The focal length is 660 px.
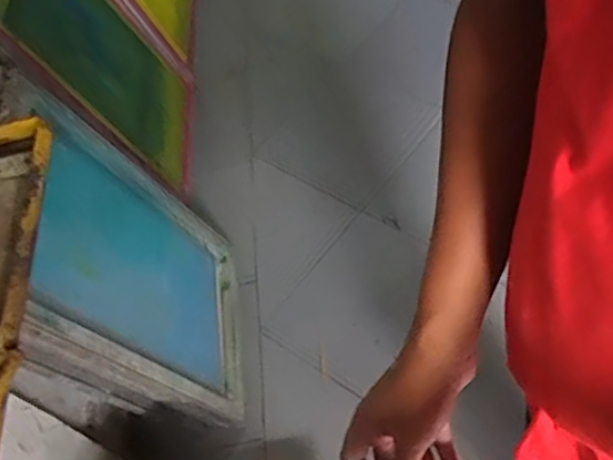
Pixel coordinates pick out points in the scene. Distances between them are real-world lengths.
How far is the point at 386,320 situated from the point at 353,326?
8.2 cm

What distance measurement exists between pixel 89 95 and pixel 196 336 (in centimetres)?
62.5

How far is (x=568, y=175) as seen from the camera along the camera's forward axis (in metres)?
0.301

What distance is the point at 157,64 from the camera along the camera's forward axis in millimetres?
1965

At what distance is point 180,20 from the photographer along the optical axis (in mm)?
2134

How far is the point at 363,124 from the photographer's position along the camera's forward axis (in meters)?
1.894

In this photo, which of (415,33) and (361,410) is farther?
(415,33)

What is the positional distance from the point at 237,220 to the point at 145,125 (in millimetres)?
344

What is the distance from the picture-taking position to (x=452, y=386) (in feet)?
1.443

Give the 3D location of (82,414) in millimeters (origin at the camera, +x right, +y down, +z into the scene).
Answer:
(-433, 365, 1382)

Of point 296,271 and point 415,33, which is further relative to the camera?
point 415,33

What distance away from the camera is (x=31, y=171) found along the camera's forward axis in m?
0.587

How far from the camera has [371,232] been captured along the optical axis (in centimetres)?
166.4

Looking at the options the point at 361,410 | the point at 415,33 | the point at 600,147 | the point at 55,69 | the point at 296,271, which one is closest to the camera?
the point at 600,147

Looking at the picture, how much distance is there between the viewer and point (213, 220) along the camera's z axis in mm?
1804

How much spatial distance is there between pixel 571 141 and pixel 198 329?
4.340ft

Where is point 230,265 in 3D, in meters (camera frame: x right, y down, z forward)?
(-0.181, 0.090, 1.694)

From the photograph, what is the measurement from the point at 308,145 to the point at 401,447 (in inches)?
57.84

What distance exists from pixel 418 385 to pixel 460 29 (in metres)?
0.232

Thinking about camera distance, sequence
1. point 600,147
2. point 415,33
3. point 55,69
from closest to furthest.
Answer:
1. point 600,147
2. point 55,69
3. point 415,33

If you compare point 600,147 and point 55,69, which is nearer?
point 600,147

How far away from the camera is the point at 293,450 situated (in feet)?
4.476

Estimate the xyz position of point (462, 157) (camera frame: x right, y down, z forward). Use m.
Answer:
(0.103, -0.047, 0.429)
